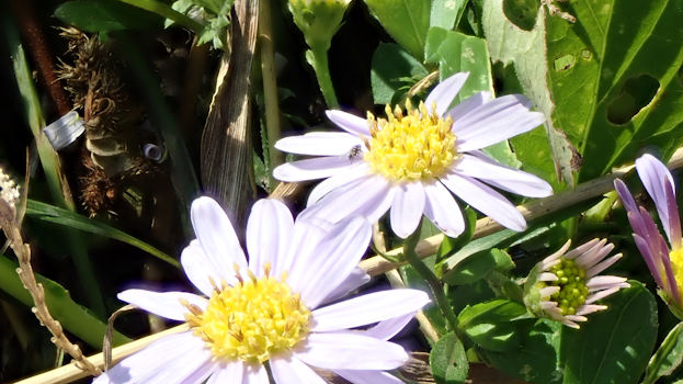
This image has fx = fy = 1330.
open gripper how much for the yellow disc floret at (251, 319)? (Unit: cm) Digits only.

1.2

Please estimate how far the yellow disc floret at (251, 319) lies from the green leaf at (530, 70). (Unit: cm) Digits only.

4.9

